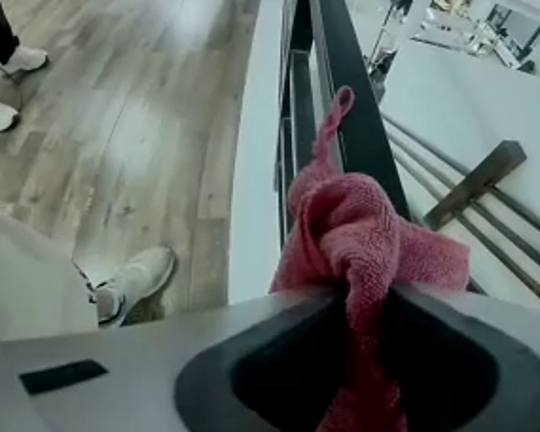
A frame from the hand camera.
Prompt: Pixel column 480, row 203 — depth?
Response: 179.5 cm

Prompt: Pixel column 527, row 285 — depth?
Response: 135.9 cm

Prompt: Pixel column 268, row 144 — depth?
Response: 107.4 cm

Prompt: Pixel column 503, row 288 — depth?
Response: 157.2 cm

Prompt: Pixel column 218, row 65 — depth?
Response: 137.9 cm

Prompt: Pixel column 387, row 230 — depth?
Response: 9.8 cm

